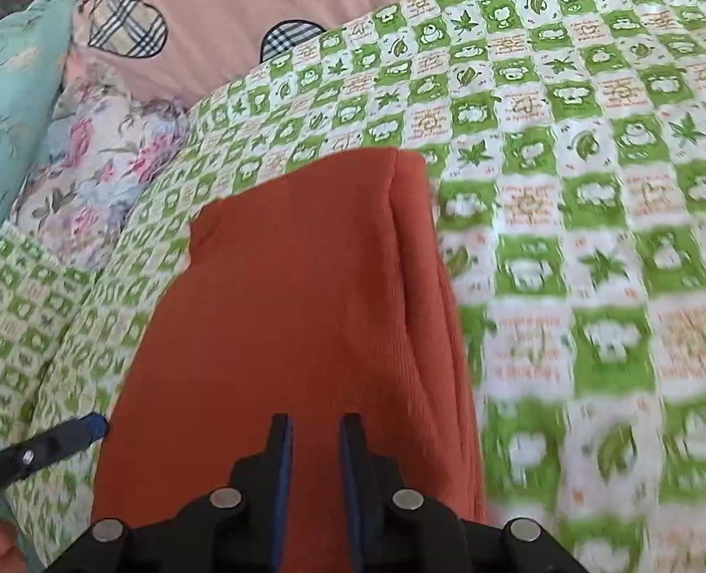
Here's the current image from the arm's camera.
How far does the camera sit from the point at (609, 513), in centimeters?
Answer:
About 10.3cm
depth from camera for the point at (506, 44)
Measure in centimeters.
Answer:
About 28.7cm
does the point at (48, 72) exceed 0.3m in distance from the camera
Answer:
Yes
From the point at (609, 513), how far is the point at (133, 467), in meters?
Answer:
About 0.251m
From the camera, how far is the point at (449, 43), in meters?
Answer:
About 0.331m
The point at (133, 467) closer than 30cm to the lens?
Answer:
Yes
